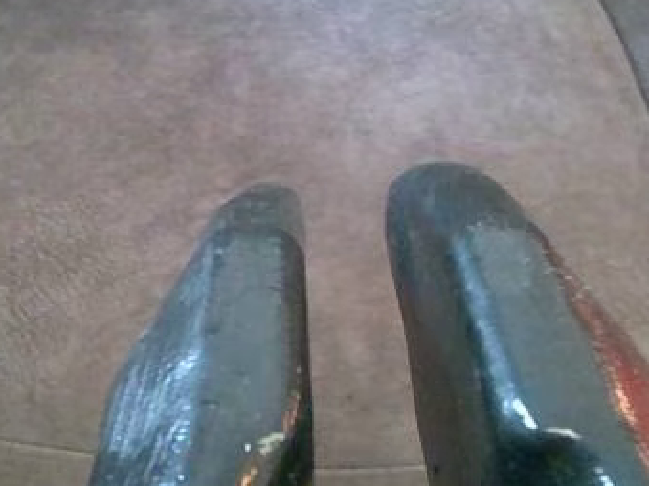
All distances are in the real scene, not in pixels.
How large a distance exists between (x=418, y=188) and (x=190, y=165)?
30.3cm

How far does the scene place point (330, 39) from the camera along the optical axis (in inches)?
17.66

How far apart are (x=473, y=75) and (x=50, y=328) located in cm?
27.4

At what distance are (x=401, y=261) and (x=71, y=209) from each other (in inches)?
11.83

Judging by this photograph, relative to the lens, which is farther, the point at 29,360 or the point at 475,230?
the point at 29,360

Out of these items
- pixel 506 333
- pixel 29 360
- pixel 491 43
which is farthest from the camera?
pixel 491 43

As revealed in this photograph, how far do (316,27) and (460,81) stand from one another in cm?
9.0

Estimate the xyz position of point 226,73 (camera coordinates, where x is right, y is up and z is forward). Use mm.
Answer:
(-54, 94, 417)

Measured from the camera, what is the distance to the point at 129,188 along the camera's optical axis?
14.45 inches

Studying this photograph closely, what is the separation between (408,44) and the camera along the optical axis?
1.506ft

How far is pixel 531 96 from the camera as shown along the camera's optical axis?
453 mm

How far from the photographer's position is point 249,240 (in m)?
0.073

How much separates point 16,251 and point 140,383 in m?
0.312

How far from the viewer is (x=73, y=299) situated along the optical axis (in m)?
0.343

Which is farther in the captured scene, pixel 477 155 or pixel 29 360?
pixel 477 155

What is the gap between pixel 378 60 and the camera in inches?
17.42

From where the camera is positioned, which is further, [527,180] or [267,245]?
[527,180]

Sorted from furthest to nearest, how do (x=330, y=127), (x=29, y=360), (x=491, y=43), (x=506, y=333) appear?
(x=491, y=43)
(x=330, y=127)
(x=29, y=360)
(x=506, y=333)

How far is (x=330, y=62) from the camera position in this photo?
436 millimetres

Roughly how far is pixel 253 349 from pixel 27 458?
0.326m

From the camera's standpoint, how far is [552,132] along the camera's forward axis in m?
0.439

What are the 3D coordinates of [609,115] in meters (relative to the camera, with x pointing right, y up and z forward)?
(0.167, 0.075, 0.466)

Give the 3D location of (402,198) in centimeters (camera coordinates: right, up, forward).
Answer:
(0.9, 0.5, 8.7)
